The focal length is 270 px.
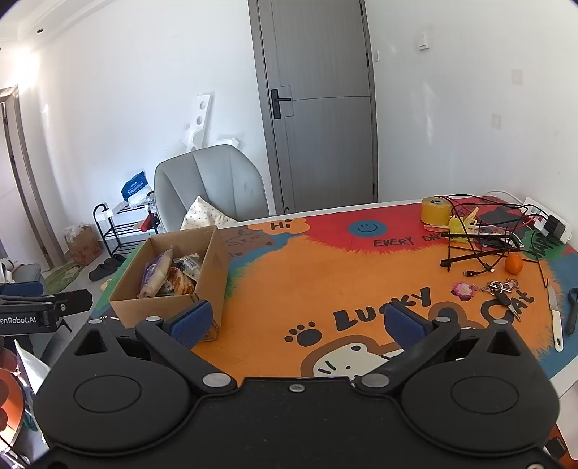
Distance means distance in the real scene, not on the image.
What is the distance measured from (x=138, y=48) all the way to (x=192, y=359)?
2372mm

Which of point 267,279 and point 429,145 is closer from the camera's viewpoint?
point 267,279

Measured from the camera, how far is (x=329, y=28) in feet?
5.006

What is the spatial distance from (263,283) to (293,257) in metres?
0.094

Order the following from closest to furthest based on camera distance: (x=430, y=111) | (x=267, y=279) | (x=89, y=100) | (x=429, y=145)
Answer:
(x=267, y=279)
(x=430, y=111)
(x=429, y=145)
(x=89, y=100)

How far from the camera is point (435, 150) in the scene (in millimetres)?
1148

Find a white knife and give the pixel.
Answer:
(555,318)

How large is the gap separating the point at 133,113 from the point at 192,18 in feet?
2.869

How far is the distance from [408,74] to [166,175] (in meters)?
1.329

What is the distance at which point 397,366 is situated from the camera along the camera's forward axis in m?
0.062

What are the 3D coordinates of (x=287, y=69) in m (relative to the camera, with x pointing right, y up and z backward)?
(-0.068, 1.207, -1.673)

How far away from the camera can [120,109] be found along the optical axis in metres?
1.663

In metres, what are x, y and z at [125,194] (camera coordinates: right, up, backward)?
(-1.368, 0.347, -1.837)

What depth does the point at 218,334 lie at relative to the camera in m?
0.387

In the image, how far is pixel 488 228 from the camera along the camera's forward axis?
525mm

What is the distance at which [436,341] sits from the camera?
0.071 m

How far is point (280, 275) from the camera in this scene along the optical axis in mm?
504

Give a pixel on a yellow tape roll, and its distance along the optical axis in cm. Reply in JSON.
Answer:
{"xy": [436, 211], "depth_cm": 58.0}

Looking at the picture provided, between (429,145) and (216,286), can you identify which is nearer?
(216,286)
